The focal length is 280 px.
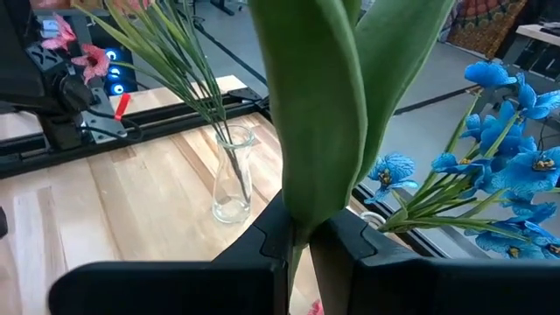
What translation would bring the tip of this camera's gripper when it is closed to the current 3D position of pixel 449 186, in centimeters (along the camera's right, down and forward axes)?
(11.7, 0.5, 10.2)

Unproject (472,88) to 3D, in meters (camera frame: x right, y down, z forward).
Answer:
(2.171, -0.734, 3.150)

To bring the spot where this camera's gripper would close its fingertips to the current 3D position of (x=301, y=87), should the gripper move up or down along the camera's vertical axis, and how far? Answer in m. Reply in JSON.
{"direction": "up", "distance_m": 0.035}

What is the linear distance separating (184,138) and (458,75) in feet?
12.310

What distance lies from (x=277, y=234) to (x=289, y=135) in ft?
0.083

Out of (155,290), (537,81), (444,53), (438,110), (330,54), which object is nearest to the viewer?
(155,290)

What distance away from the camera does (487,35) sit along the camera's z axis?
369.5 centimetres

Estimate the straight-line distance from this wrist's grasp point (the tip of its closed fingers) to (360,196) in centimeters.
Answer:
39.3

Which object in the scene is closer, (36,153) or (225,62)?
(36,153)

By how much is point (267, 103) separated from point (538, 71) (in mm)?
2741

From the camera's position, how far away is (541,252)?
6.22 inches

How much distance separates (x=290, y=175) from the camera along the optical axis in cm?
8.1

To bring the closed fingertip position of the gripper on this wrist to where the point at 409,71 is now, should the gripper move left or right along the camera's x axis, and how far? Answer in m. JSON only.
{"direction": "right", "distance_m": 0.026}

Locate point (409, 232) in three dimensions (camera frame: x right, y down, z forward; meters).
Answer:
(0.197, 0.116, 0.425)

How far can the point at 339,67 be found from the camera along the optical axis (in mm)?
66

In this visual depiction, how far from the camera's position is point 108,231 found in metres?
0.377

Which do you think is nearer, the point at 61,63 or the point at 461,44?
the point at 61,63

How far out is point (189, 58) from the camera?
0.260 m

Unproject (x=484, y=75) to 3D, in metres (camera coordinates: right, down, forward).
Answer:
(0.158, -0.061, 0.217)

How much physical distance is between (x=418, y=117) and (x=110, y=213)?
2571 millimetres

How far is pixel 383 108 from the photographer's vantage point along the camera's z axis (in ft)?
0.262

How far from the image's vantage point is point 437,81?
10.285 ft

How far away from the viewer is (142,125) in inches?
21.56

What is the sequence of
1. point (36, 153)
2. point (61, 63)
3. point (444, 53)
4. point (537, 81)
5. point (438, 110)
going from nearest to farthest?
point (61, 63) < point (36, 153) < point (537, 81) < point (438, 110) < point (444, 53)

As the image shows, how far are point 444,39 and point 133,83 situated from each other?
4.150 metres

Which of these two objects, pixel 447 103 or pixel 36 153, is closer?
pixel 36 153

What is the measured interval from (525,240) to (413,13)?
158 millimetres
